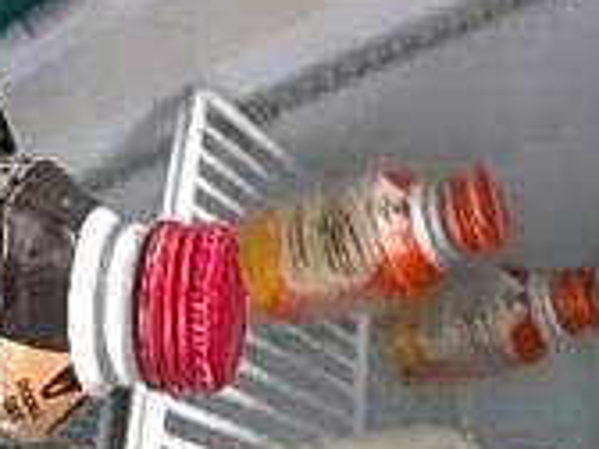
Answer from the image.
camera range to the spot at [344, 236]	37 cm
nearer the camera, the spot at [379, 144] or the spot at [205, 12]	the spot at [205, 12]
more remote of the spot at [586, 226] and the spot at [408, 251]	the spot at [586, 226]
